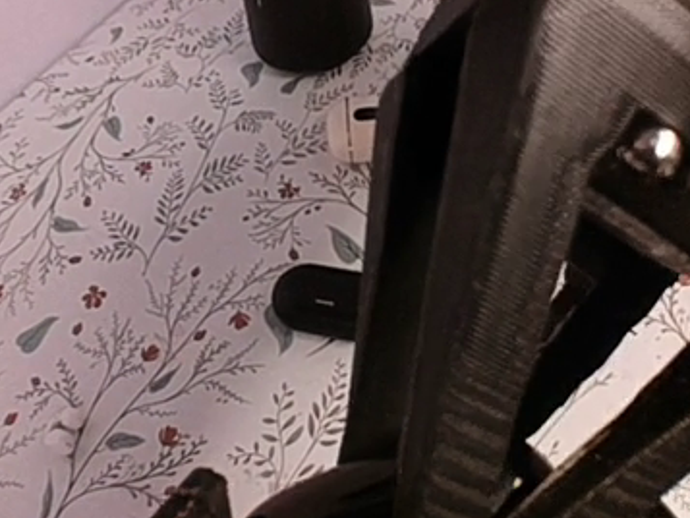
Checking: how far is point column 503, row 265 from point column 418, row 296? In centimeters, please. Roughly is fine. 3
distance camera point column 281, row 484
In centimeters, please. Roughly is fine. 32
If you measured straight from point column 252, row 341 to point column 505, row 103 with a ruler, what would you get? In centimeters, please. Roughly is fine. 31
Give the depth of point column 505, row 103 relative to the camera. In centimeters, please. Roughly is fine. 6
How much distance separates the camera from point column 256, row 393? In centimeters, please. Roughly is fine. 35
Please report the distance between the lens and point column 499, row 205. In centimeters, please. Roughly is fine. 7
Q: distance between point column 256, row 393 and point column 499, row 205? In centimeters, please. Roughly is fine. 30
